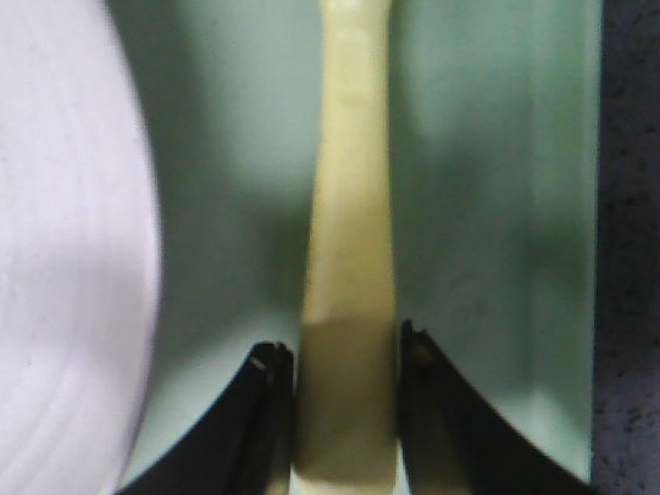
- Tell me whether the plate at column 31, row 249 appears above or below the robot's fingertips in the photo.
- Above.
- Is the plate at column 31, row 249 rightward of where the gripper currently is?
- No.
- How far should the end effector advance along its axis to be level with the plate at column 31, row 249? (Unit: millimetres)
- About 20 millimetres.
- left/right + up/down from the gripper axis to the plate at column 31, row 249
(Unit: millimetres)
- Left 67 millimetres, then up 20 millimetres.
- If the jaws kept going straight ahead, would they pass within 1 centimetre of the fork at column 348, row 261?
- No.
